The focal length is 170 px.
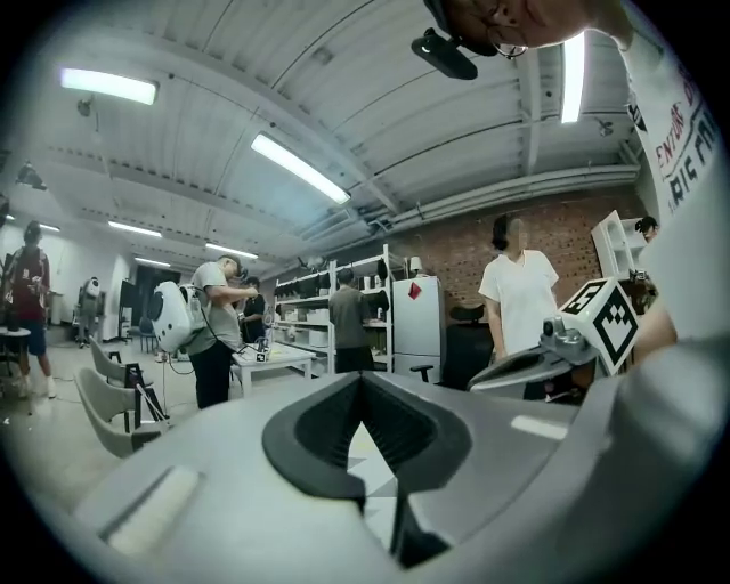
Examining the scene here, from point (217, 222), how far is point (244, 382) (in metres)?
3.40

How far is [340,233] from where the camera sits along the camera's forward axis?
9.989ft

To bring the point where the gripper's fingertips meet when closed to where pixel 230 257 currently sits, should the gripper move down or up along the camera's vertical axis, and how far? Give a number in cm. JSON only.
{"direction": "up", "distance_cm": 31.2}

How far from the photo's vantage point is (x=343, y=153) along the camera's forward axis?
1558mm

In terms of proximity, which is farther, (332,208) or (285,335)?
(285,335)

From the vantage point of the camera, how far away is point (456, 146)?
1503 mm

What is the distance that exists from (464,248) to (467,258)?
156 millimetres

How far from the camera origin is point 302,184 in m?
2.15

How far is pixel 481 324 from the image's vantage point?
4.391 ft

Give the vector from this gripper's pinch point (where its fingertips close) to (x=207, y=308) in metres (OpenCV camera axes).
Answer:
(-0.989, 0.085, 0.779)

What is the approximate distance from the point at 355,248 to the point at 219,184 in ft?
8.56

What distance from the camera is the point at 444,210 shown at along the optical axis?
2.10 m

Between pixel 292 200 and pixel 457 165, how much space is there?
246.0 centimetres

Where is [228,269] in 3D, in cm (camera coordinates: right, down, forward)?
(-107.2, -14.4, 121.0)

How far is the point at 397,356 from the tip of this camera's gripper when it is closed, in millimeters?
1986

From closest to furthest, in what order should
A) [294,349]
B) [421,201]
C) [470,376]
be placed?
[470,376]
[294,349]
[421,201]

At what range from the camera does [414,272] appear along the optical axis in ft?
7.22

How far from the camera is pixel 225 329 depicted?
1.00m

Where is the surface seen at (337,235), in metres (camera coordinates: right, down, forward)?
(-0.415, -0.975, 3.135)

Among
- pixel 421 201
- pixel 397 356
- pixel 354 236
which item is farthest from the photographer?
pixel 354 236

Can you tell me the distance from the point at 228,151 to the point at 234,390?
3.07 metres

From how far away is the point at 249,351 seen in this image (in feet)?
3.78

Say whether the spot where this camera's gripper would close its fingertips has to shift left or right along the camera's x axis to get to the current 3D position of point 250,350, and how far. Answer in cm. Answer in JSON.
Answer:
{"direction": "left", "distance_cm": 87.1}

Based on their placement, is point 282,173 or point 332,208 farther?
point 332,208

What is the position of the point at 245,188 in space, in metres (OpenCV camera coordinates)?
(-1.680, -1.465, 2.066)

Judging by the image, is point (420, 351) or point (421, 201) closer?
point (420, 351)

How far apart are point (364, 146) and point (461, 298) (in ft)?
7.31
